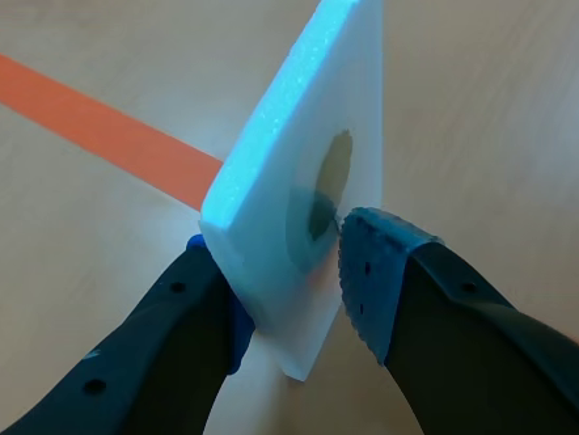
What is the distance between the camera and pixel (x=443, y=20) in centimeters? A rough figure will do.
19
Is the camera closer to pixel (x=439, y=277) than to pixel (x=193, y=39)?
yes
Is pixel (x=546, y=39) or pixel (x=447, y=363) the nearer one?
pixel (x=447, y=363)
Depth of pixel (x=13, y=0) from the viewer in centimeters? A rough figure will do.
23
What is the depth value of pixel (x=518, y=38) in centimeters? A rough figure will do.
19
